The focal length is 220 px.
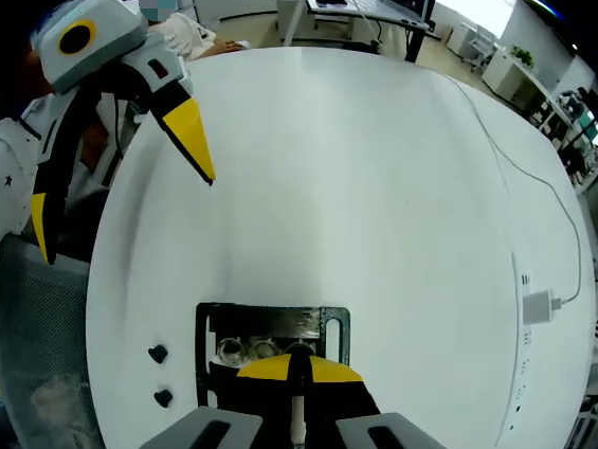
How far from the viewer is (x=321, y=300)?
0.188 m

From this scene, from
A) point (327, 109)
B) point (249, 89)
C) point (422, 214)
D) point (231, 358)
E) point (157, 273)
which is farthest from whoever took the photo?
point (249, 89)

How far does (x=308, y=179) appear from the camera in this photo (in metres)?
0.235

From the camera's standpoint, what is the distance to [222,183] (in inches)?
9.20

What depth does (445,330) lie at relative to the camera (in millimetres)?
175

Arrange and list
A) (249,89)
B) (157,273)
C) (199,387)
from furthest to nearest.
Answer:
(249,89) > (157,273) > (199,387)

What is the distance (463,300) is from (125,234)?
1.292 ft

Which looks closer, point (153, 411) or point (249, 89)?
point (153, 411)

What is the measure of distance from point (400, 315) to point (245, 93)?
1.172 feet

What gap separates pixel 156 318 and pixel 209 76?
0.404 meters

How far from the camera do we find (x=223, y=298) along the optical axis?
0.188 metres

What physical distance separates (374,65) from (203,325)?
50.9cm

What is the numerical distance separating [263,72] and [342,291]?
0.370 meters

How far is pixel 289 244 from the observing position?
208 mm

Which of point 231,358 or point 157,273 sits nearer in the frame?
point 231,358

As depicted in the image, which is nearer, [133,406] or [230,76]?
[133,406]

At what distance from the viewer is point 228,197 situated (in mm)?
227

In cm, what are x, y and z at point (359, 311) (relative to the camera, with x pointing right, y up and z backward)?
(5.4, -7.7, -18.4)

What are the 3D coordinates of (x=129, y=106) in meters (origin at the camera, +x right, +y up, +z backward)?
(-0.556, 0.420, -0.516)

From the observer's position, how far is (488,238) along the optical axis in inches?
8.43

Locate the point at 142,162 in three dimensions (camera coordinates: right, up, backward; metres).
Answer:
(-0.217, 0.094, -0.252)

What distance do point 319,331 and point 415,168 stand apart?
221 millimetres

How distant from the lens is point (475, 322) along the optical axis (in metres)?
0.176
